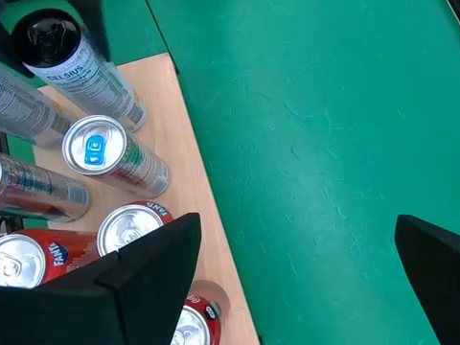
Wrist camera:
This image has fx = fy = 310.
<question>If my eyes are on the silver blue-tab can at (9,187) and I'm where the camera is, should I glance left or right to spot the red cola can at (143,216)?</question>
<answer>right</answer>
<question>If my eyes are on the red cola can at (143,216) and I'm where the camera is, should I glance left or right to spot the silver blue-tab can at (9,187)?</question>
<answer>left</answer>
